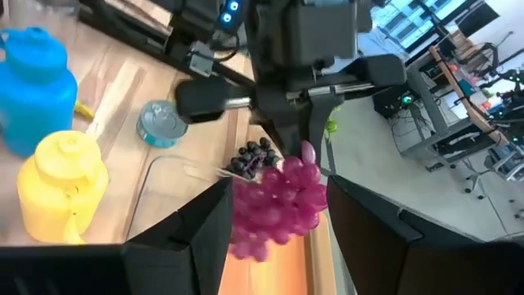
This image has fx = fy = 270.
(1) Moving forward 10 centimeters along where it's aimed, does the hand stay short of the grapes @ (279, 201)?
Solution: No
